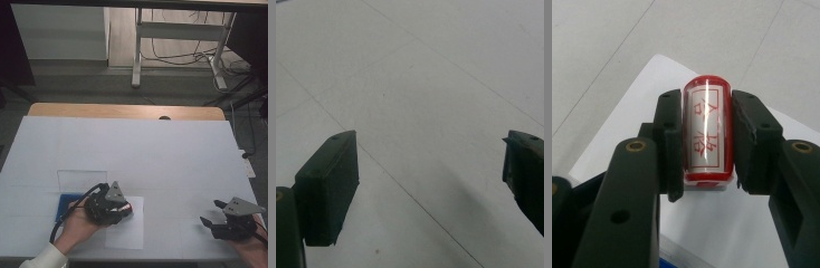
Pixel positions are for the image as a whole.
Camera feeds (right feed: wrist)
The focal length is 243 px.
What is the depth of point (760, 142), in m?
0.08
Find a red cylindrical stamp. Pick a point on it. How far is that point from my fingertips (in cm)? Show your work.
Where the fingertips would meet: at (700, 123), depth ~ 10.8 cm
Red cylindrical stamp: at (707, 131), depth ~ 10.3 cm
Forward = object depth - fingertip depth = 10.3 - 10.8 = -0.5 cm
Right of the fingertips ~ 0.3 cm
Down from the fingertips ~ 0.3 cm
Distance = sqrt(forward**2 + right**2 + down**2) = sqrt((-0.5)**2 + 0.3**2 + 0.3**2) = 0.7 cm
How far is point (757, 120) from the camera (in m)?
0.09
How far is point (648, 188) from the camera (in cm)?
6.2
